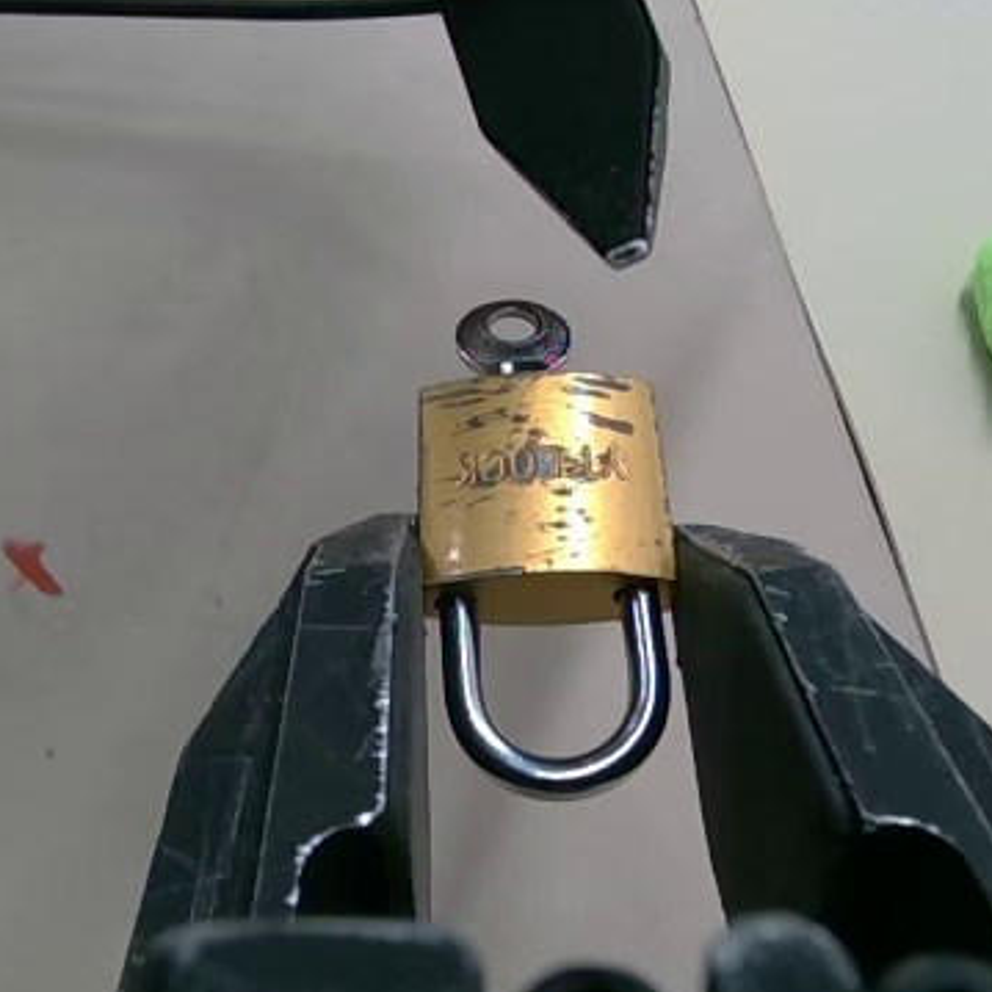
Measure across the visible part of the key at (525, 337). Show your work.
Actual size ~ 1.2 cm
Endpoints: (457, 337), (570, 337)
Apparent size = 570 - 457 = 113 px
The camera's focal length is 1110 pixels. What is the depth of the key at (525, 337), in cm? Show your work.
Depth = focal length * actual size / apparent size = 1110 * 1.2 / 113 = 11.8 cm
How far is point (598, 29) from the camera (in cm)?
15.4
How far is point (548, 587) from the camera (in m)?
0.100
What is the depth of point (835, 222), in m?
0.376
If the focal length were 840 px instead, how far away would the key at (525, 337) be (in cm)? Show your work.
Depth = focal length * actual size / apparent size = 840 * 1.2 / 113 = 8.9 cm
